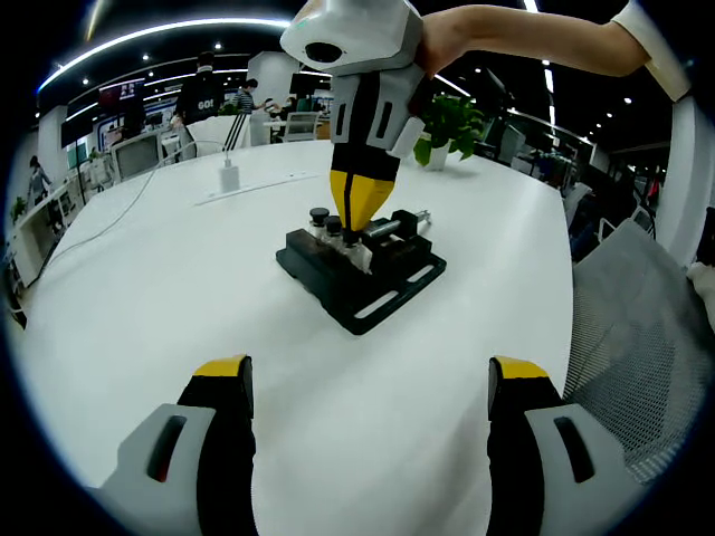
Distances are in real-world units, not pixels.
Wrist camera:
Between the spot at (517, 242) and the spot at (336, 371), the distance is 38.4 cm.
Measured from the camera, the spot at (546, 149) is 347.7 cm away.
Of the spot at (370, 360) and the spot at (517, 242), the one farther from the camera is the spot at (517, 242).
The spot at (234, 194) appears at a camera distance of 40.2 cm.
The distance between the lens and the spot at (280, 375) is 14.4 cm.
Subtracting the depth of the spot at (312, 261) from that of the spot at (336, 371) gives -3.7 cm.
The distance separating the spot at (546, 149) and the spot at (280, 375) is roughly 561.7 cm.
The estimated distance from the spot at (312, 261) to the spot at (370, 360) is 9.1 cm.
